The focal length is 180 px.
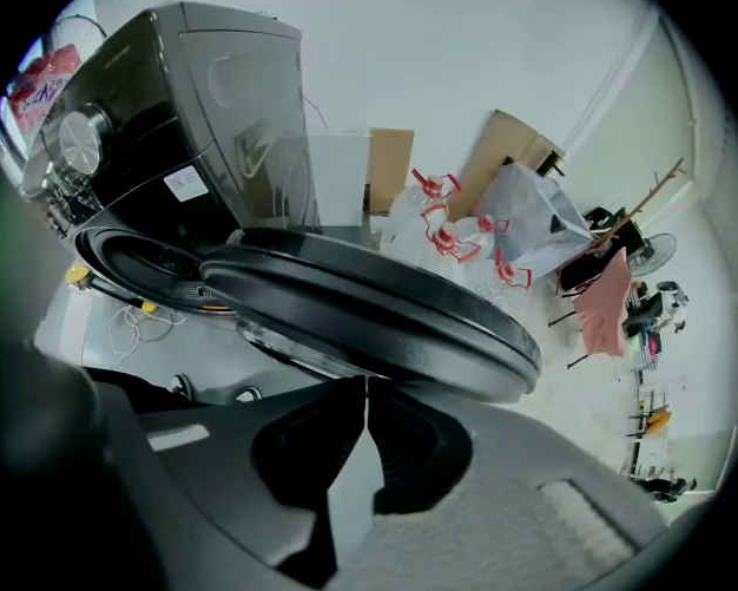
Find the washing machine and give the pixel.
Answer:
(190, 103)

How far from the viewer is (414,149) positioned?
68.6 centimetres

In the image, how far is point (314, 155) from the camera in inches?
20.59

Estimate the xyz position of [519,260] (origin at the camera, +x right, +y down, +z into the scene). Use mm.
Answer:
(752, -173, 728)

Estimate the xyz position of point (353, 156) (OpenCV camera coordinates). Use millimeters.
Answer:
(-58, -518, 558)

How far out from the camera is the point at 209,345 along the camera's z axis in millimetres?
653

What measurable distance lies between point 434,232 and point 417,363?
0.508 meters

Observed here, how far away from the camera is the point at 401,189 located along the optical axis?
87.9 cm

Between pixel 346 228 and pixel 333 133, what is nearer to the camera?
pixel 333 133

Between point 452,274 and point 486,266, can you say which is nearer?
point 452,274

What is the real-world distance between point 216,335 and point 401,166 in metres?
1.209

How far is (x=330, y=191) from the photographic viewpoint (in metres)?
0.684

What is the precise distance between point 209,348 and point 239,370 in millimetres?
200

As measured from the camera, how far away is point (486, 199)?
2.942 feet

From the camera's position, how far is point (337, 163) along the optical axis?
0.574m

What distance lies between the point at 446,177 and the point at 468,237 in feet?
0.901

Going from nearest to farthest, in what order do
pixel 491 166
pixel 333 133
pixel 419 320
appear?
pixel 419 320, pixel 333 133, pixel 491 166

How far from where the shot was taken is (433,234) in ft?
1.678
